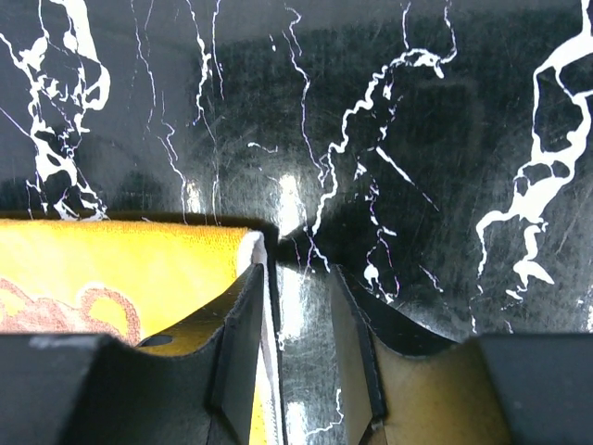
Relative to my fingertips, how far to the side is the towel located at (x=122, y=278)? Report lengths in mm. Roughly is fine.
Something like 85 millimetres left.
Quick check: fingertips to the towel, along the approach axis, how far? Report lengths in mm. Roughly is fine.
13 millimetres or so.
